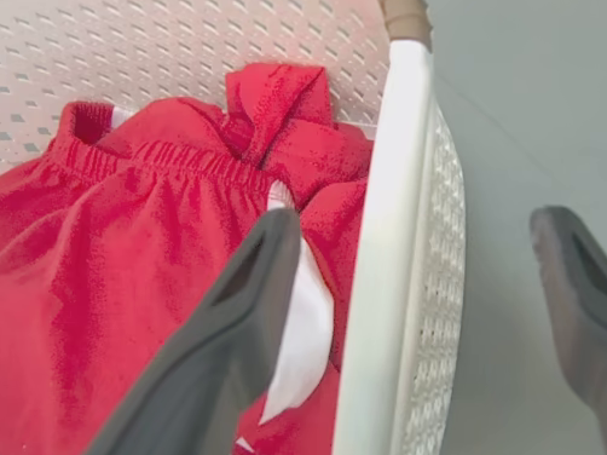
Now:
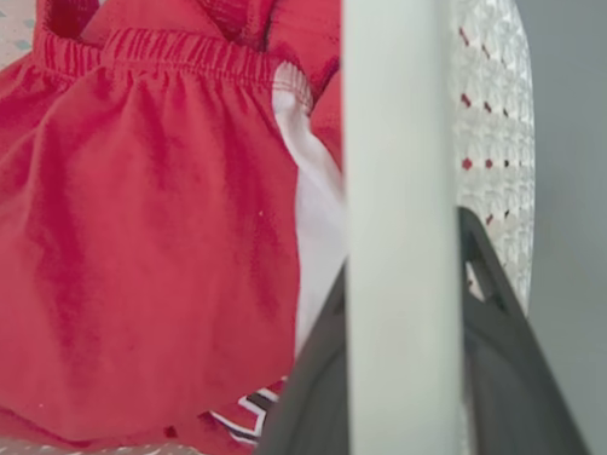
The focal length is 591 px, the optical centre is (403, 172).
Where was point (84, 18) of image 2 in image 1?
[100, 132]
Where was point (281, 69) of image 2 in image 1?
[275, 184]
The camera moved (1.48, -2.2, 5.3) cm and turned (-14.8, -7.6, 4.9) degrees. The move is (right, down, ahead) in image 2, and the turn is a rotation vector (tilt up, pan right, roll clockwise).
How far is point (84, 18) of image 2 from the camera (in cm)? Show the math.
Match in image 1: (100, 132)
Lens distortion: too large to triangulate
Estimated depth ≈ 23.2 cm
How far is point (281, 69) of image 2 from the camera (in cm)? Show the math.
Match in image 1: (275, 184)
Lens distortion: small
With the camera's turn undone = (275, 184) rotated by (14.8, 7.6, -4.9) degrees = (348, 38)
Parallax in x = 348 - 281 = 67 px
Pixels from centre = 348 - 403 = -55 px
Depth = (focal length * move right - pixels from centre * move ahead) / parallax = (591 * 1.48 - (-55) * 5.3) / 67 = (874.68 - (-291.5)) / 67 = 1166.18 / 67 = 17.4 cm
